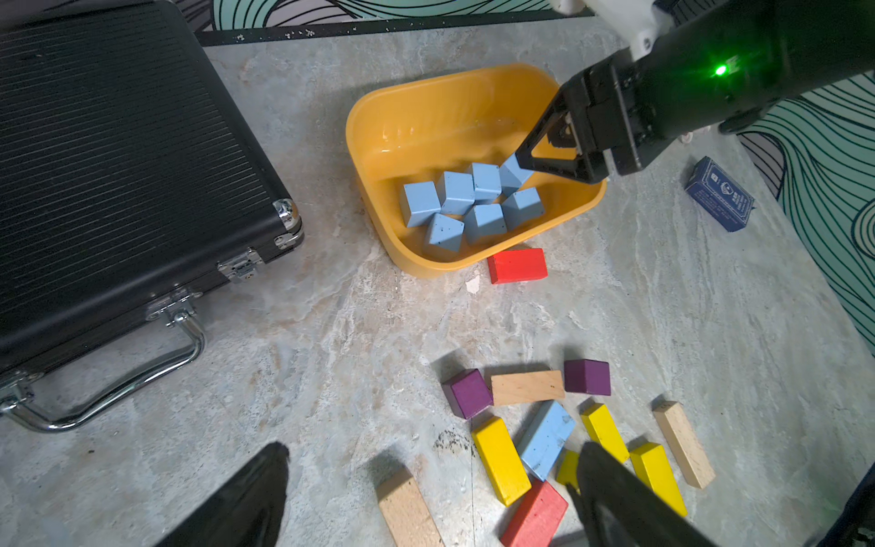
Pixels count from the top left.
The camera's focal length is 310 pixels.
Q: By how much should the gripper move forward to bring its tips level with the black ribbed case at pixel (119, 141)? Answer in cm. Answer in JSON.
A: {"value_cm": 16.1}
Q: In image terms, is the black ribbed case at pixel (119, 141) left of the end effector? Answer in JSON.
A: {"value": true}
